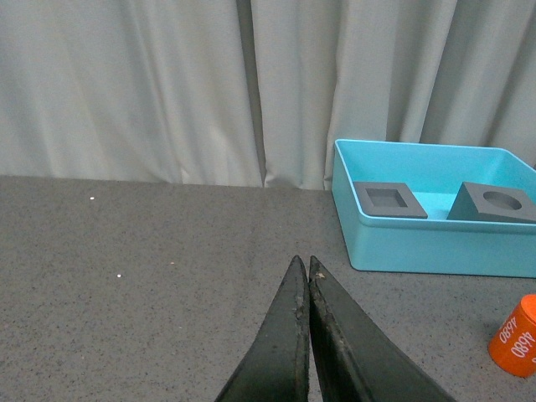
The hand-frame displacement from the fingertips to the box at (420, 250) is 7.7 in to the right, 8.2 in down and 11.0 in forward.
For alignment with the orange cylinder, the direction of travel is right.
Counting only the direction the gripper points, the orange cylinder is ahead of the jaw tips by 5.7 in.
